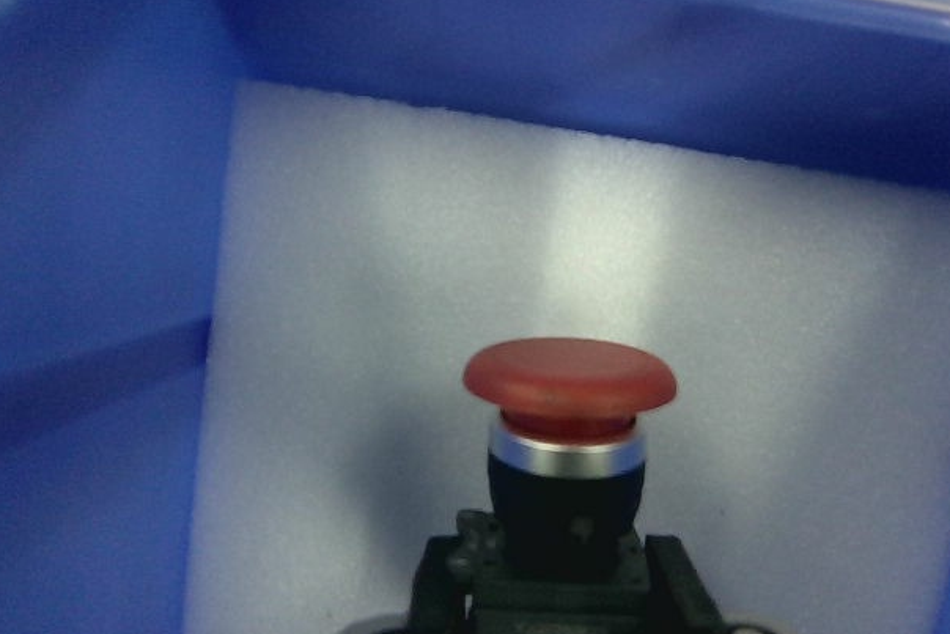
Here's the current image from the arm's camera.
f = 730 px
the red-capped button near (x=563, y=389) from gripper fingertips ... 0.05 m
